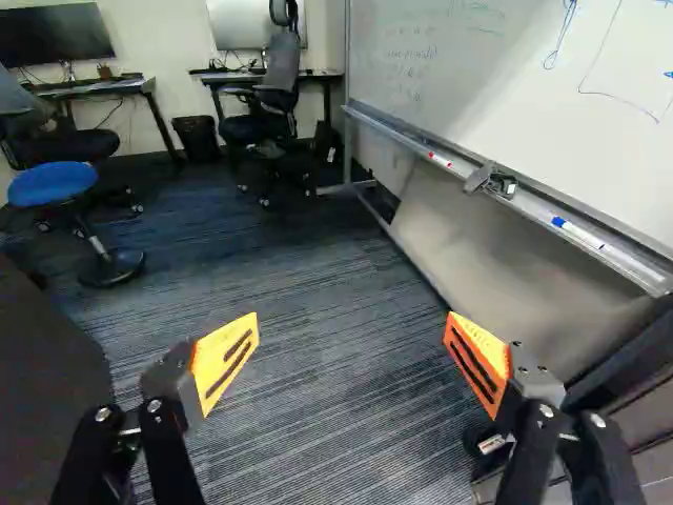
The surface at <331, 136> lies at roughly 270 cm from the camera.
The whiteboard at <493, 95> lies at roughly 73 cm from the camera.
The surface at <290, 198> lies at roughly 208 cm from the camera.
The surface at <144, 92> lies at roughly 201 cm from the camera.
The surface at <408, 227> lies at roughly 154 cm from the camera.
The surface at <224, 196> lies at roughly 210 cm from the camera.
